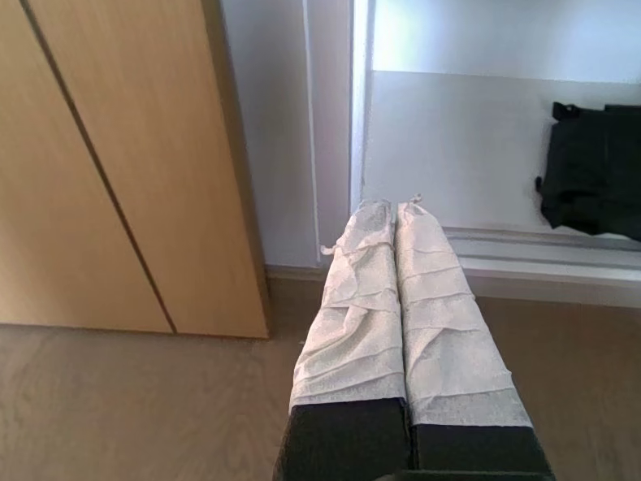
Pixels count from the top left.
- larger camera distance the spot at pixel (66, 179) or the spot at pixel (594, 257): the spot at pixel (594, 257)
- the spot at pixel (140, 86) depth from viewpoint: 51.3 cm
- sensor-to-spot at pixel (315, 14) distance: 57.7 cm
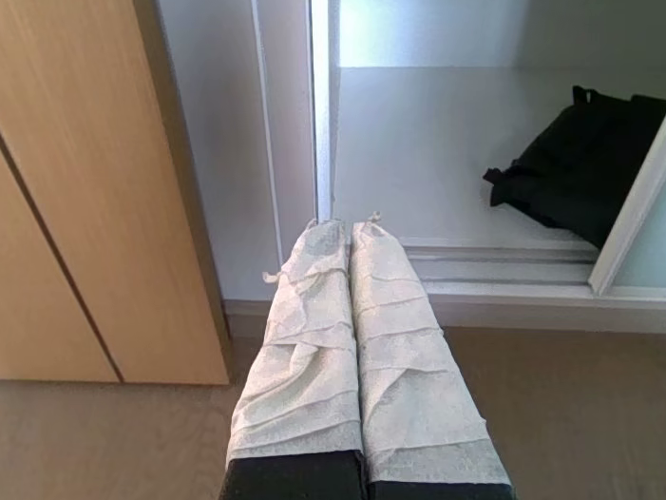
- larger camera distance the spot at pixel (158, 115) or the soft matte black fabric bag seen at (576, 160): the soft matte black fabric bag seen at (576, 160)
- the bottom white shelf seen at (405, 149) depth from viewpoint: 110.4 cm
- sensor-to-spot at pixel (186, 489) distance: 77.2 cm
